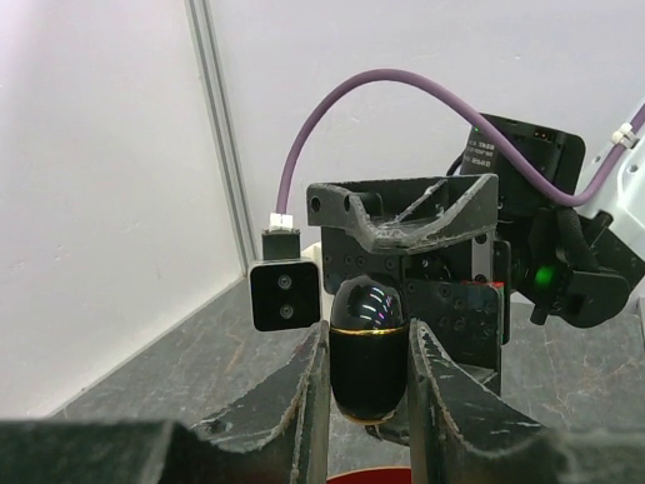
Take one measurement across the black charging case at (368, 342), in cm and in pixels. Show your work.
True span ≈ 4.2 cm
Edge pixels: (368, 277), (368, 424)
Span in the image = 424 - 277 = 147 px
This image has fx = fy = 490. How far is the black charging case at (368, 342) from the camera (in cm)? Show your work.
Distance = focal length × true span / span in the image = 490 × 4.2 / 147 = 14.0 cm
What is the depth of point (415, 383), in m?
0.117
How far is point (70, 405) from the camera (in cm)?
64.1
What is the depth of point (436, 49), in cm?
72.4
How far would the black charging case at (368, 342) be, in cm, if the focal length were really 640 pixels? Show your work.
Distance = focal length × true span / span in the image = 640 × 4.2 / 147 = 18.3 cm
